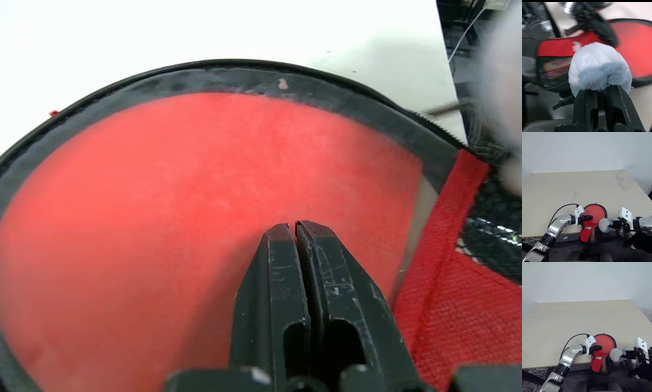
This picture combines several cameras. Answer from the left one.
Range to the table tennis paddle seen at (204, 212)?
A: 8 in B: 2 in C: 3 in D: 5 in
D
Tell me the distance from the viewpoint to pixel (191, 146).
A: 5 in B: 16 in C: 9 in D: 3 in
A
Tell me the distance from the camera to pixel (519, 354). A rough figure will do.
3 in
Depth comparison between pixel (321, 134) and pixel (326, 287): which is farther?
A: pixel (326, 287) B: pixel (321, 134)
B
pixel (214, 36) vs pixel (320, 345), which is further away
A: pixel (214, 36) B: pixel (320, 345)
A
